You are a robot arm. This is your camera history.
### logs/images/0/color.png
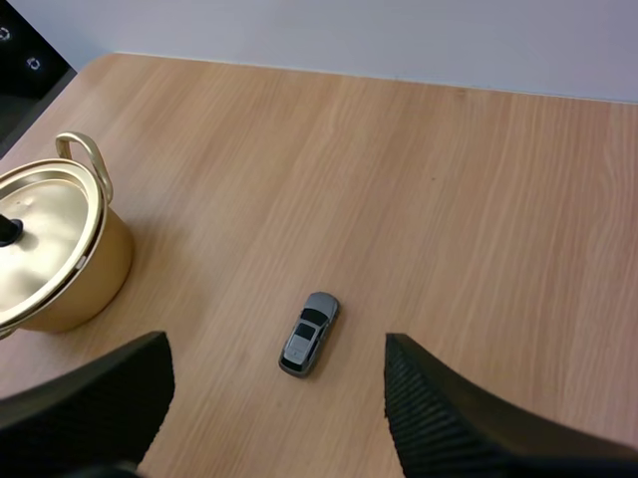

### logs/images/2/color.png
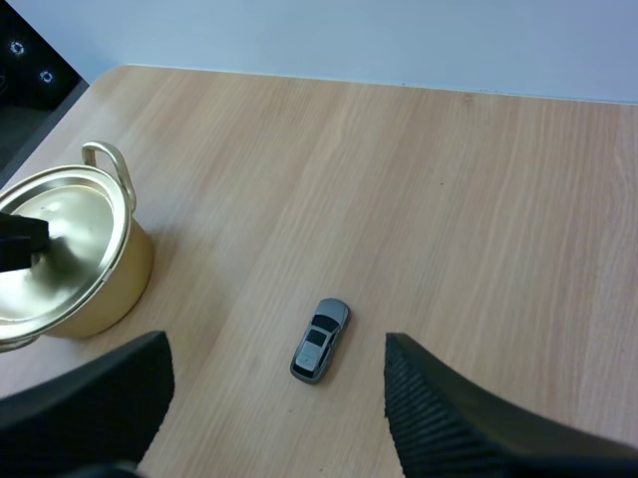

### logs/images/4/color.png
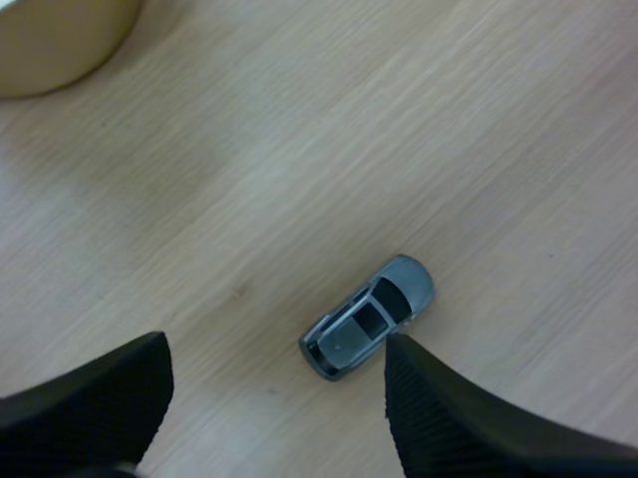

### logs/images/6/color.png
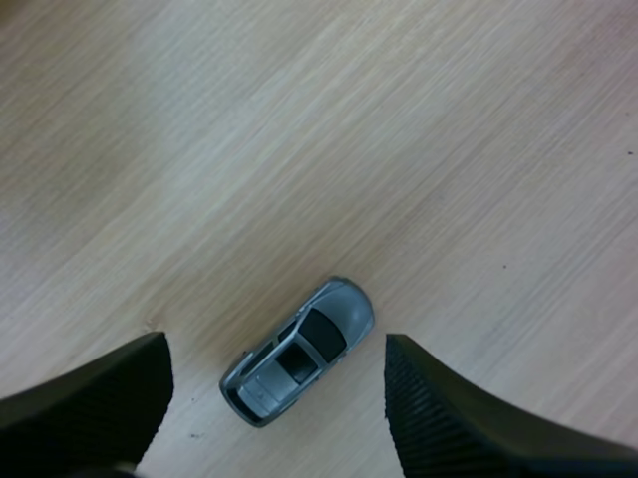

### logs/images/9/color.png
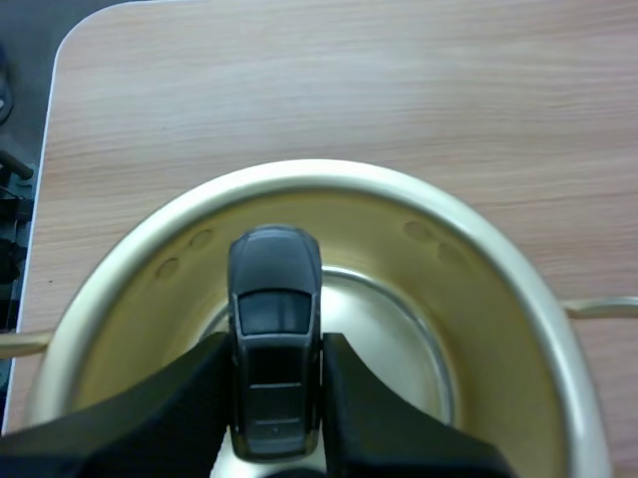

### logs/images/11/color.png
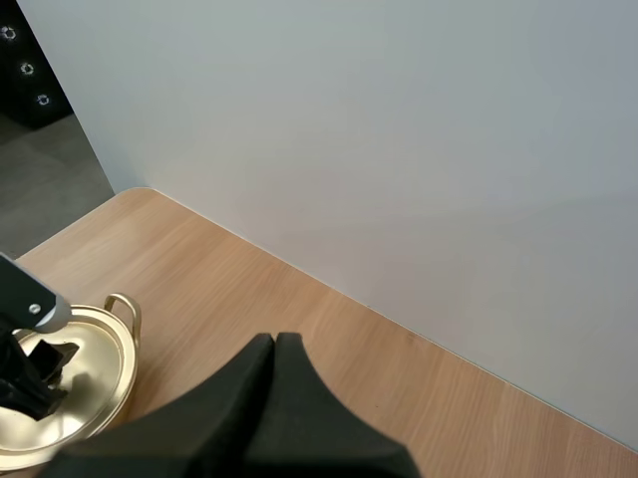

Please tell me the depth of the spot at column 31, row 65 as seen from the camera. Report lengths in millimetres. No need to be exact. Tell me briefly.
Estimated at 1859 mm.

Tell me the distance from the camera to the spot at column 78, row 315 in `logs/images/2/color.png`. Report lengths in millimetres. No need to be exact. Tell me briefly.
It's roughly 325 mm from the lens.

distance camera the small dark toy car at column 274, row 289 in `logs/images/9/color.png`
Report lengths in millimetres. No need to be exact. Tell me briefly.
Looks like 103 mm.

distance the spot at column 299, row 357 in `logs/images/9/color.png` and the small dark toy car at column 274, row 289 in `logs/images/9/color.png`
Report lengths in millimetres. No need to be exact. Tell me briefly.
I get 19 mm.

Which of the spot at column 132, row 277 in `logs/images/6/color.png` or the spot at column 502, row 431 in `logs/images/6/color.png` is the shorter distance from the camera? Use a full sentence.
The spot at column 502, row 431 in `logs/images/6/color.png` is the nearer one.

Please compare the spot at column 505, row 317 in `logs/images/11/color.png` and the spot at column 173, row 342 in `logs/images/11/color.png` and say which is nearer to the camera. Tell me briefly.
Looks like the spot at column 505, row 317 in `logs/images/11/color.png`.

